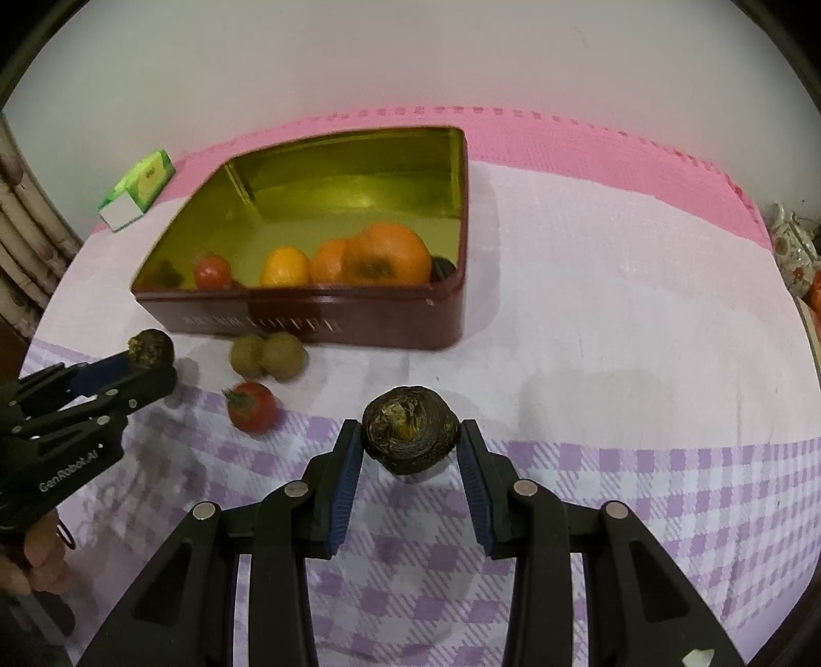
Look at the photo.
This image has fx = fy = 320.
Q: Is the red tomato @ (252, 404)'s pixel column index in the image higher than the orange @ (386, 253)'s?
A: no
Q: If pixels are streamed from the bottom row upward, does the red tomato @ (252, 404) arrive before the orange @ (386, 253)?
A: yes
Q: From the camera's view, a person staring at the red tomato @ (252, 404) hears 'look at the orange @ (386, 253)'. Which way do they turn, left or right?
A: right
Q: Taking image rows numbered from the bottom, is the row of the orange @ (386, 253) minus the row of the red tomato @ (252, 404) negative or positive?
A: positive
